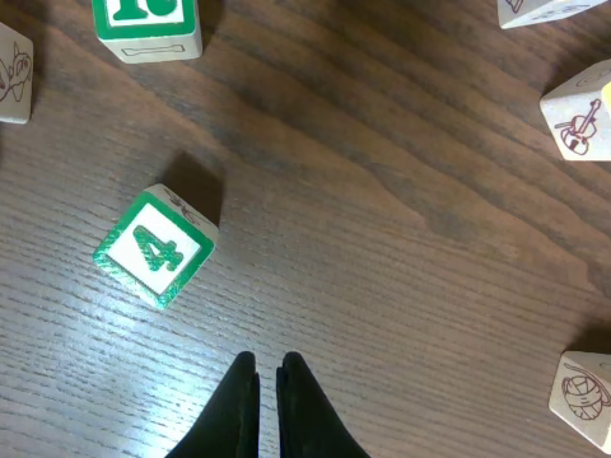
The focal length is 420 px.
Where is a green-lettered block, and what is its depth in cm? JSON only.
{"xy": [155, 248], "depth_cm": 13.4}
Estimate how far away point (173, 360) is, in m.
0.17
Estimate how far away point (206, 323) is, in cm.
17.2
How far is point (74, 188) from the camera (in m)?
0.16
